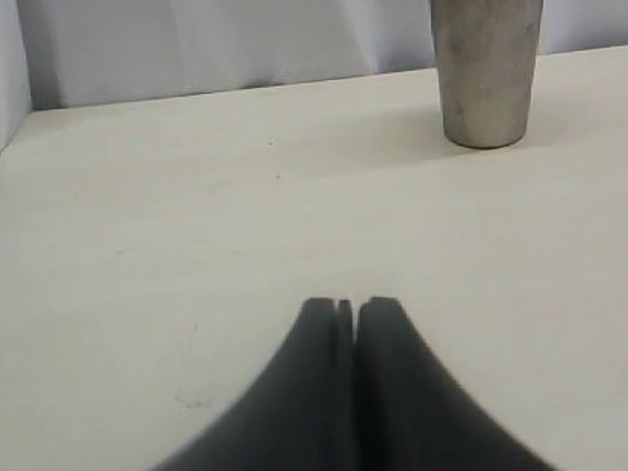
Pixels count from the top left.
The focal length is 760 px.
Tell me how far into the scene the steel cup sits, measured from the camera. Give it in cm.
=> 48.1cm.
Which would the camera see as farther away: the spot at 133,13 or the spot at 556,356?
=> The spot at 133,13.
